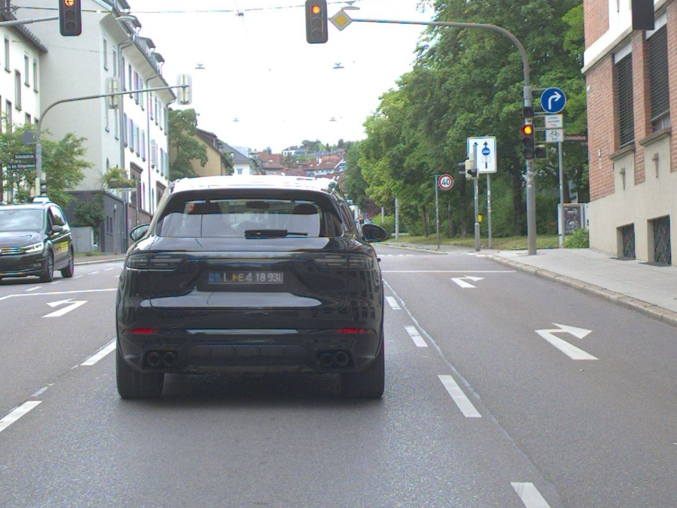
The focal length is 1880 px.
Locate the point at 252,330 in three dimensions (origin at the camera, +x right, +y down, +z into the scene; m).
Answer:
(-0.59, 0.52, 12.88)

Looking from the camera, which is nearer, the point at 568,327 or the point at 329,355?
the point at 329,355

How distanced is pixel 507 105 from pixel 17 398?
53403 millimetres

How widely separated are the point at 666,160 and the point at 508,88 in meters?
34.8

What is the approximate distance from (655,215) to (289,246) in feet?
82.7

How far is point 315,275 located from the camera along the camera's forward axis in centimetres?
1294

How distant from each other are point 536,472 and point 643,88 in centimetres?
2991

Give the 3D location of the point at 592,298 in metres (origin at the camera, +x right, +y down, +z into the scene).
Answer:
(3.74, 0.65, 27.77)

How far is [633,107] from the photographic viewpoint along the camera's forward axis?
4035 centimetres

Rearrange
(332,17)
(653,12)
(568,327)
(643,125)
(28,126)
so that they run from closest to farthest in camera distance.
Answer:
(568,327) → (653,12) → (643,125) → (332,17) → (28,126)

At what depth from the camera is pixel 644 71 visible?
129 feet

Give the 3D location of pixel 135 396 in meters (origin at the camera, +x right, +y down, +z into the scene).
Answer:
(-1.46, 1.02, 13.55)

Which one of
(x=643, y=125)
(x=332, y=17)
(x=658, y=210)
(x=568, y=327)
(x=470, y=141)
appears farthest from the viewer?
(x=470, y=141)

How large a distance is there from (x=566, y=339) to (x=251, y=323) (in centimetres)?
793

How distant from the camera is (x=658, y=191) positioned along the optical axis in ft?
121

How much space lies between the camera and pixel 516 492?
31.7ft

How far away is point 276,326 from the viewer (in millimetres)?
12896

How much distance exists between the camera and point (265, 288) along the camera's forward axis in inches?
511

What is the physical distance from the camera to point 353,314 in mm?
12777

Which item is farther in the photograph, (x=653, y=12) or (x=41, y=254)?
(x=41, y=254)

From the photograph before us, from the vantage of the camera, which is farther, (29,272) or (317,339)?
(29,272)

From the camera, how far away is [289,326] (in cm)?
1295

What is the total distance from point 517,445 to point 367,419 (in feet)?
5.13
